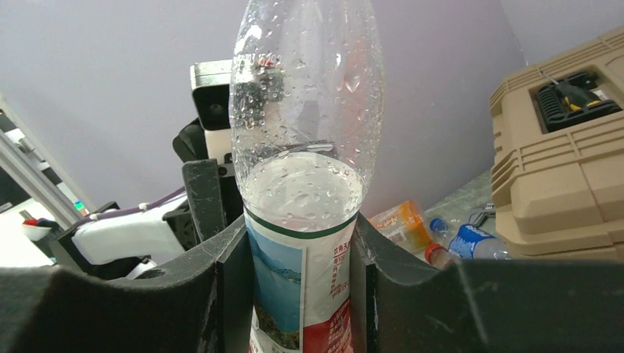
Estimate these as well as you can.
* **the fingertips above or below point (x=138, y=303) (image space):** above
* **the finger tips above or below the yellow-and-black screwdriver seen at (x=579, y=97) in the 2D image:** below
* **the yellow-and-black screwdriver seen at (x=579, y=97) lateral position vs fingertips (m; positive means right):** +0.31
